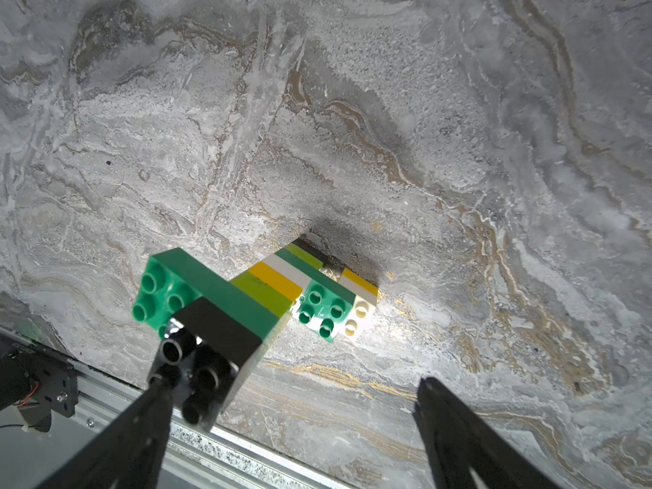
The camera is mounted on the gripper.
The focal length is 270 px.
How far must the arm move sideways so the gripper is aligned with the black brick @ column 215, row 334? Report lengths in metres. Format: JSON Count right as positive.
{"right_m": -0.035}
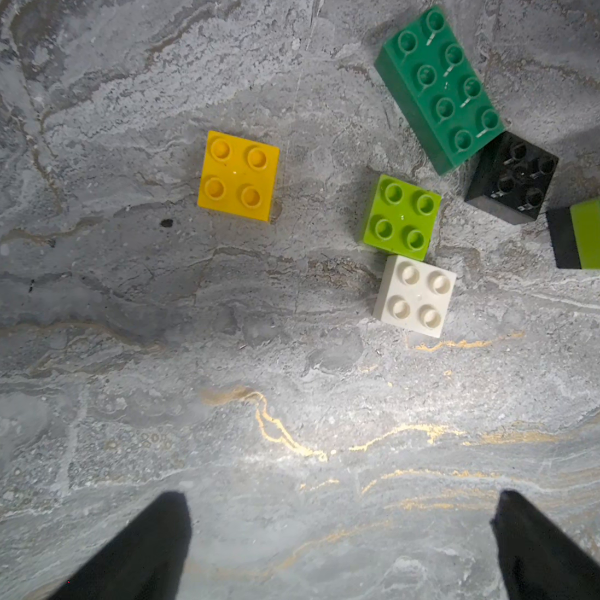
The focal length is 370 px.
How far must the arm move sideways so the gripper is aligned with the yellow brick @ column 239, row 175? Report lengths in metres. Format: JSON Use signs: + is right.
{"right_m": -0.046}
